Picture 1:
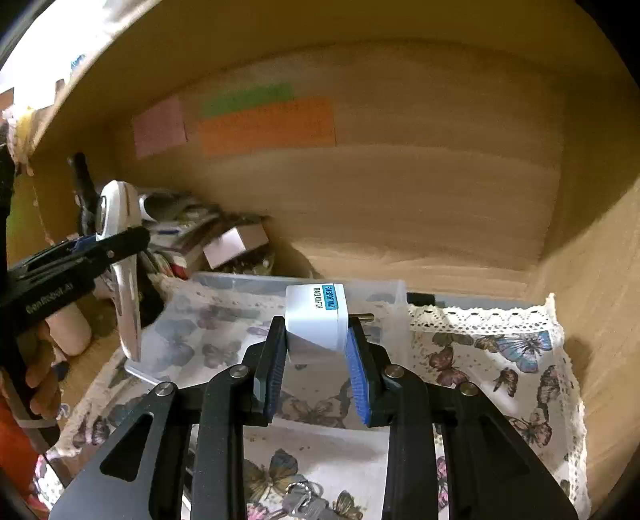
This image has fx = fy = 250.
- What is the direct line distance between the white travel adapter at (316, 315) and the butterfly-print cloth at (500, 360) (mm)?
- Around 260 millimeters.
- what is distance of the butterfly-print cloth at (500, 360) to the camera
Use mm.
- Around 215 millimeters.
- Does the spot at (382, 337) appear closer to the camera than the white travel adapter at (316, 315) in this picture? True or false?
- False.
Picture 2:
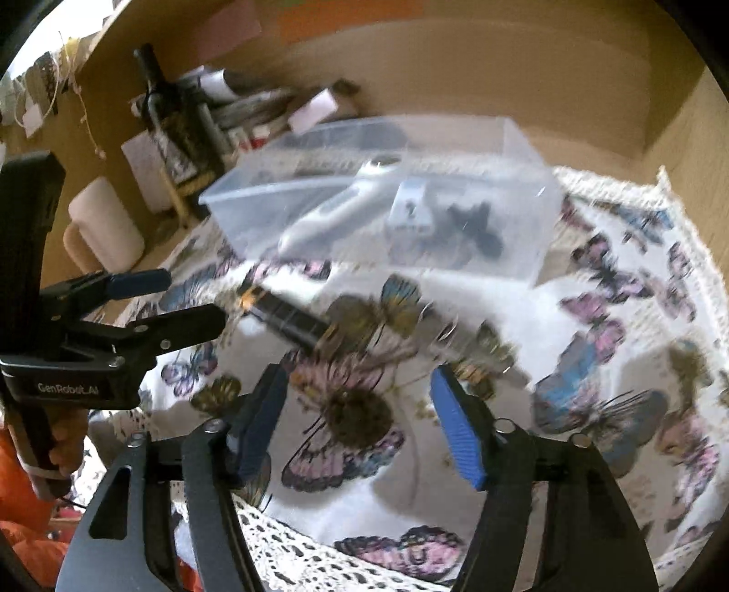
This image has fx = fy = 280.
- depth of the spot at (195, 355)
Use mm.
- Around 186 millimeters.
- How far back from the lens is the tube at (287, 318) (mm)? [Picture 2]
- Around 176 millimeters.
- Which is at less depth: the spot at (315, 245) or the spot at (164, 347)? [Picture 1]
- The spot at (164, 347).
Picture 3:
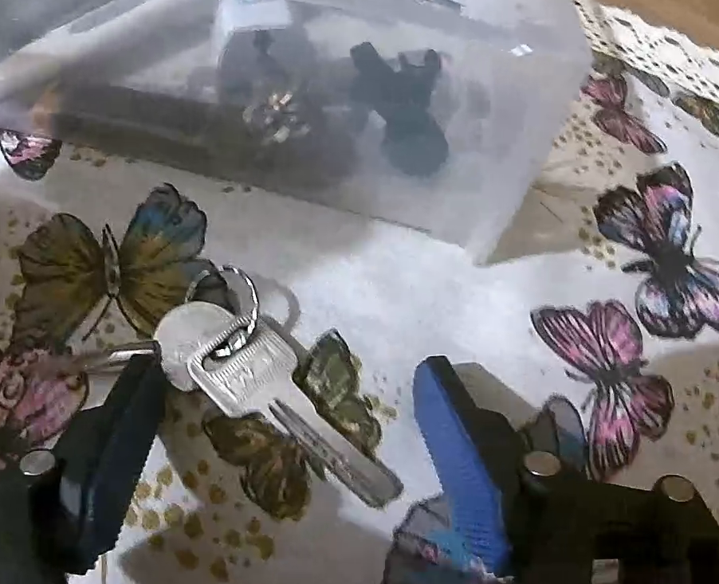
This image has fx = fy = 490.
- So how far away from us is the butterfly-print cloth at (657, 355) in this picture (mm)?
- Around 137 millimeters.
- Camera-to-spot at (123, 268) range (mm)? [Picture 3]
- Around 133 millimeters.
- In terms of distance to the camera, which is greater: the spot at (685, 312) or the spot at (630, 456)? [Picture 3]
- The spot at (685, 312).
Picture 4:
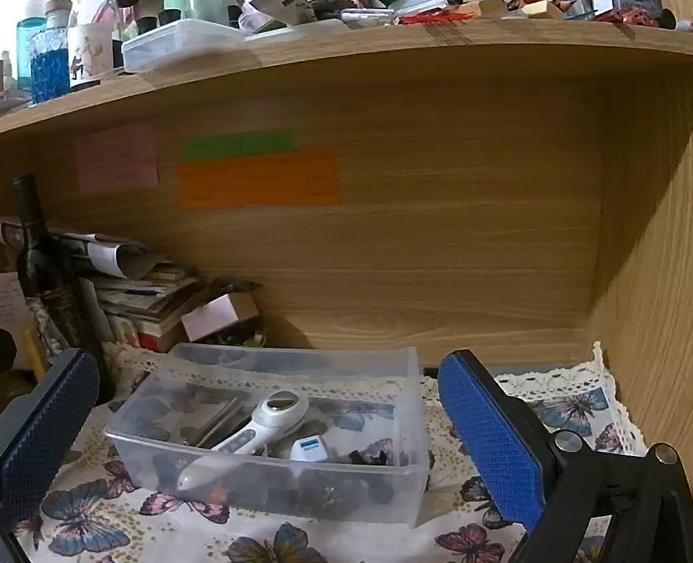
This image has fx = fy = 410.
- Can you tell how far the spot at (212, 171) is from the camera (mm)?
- Around 469 millimeters.
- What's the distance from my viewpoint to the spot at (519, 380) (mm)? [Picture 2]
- Around 132 millimeters.
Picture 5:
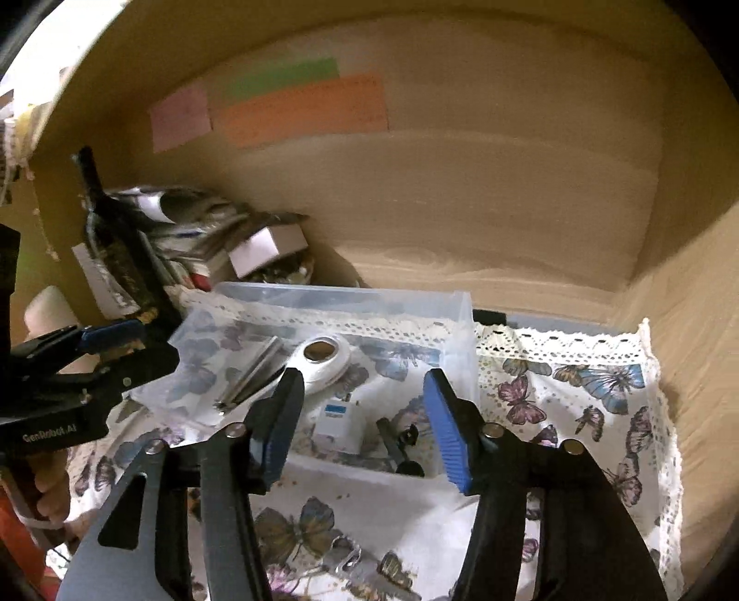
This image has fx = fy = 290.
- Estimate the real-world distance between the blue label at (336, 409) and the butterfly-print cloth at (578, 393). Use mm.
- Around 231 millimeters.
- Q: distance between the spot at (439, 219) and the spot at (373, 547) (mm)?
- Around 313 millimeters.
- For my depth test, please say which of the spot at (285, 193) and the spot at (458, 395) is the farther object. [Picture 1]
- The spot at (285, 193).
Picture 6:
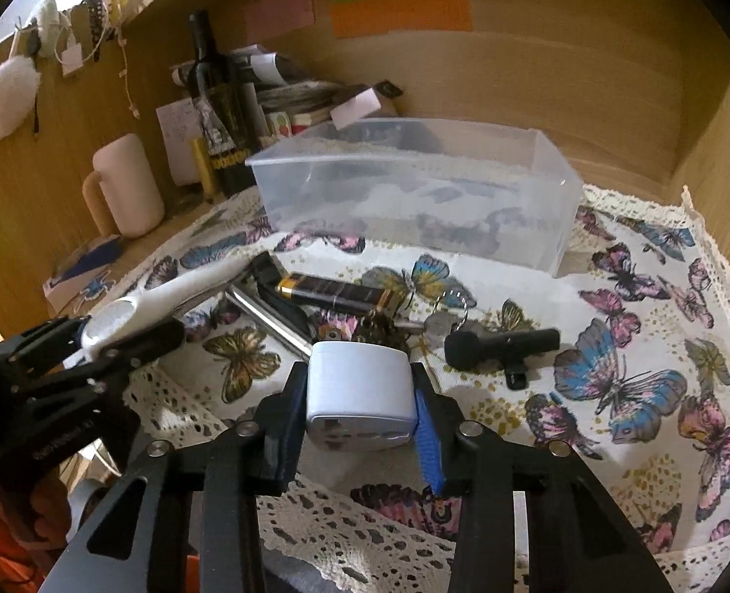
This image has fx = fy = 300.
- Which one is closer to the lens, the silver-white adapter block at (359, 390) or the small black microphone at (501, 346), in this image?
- The silver-white adapter block.
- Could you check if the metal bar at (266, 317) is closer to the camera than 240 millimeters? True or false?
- True.
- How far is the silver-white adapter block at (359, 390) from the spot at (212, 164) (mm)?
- Around 397 millimeters.
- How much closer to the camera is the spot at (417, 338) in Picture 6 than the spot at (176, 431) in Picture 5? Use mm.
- 52 millimeters.
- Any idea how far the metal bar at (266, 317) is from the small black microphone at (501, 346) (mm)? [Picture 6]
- Around 135 millimeters.
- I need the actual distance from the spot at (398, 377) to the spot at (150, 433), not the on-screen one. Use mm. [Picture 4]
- Around 267 millimeters.
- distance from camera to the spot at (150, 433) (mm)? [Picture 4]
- Around 366 millimeters.
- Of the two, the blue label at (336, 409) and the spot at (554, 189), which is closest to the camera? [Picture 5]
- The blue label at (336, 409).
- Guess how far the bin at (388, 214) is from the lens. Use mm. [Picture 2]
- Around 167 millimeters.
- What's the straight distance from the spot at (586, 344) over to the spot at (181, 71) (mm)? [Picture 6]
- Around 609 millimeters.
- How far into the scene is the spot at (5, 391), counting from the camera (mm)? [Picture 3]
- Around 110 millimeters.
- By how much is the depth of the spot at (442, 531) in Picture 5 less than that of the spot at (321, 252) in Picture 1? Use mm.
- 228 millimeters.
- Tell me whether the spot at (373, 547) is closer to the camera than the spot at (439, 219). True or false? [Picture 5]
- True.
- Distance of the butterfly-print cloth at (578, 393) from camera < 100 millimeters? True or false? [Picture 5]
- False.
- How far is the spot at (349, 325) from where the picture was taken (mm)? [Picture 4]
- Around 519 millimeters.
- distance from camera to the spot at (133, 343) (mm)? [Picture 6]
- Around 115 millimeters.
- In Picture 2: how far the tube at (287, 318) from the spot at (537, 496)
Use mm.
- Around 176 millimeters.
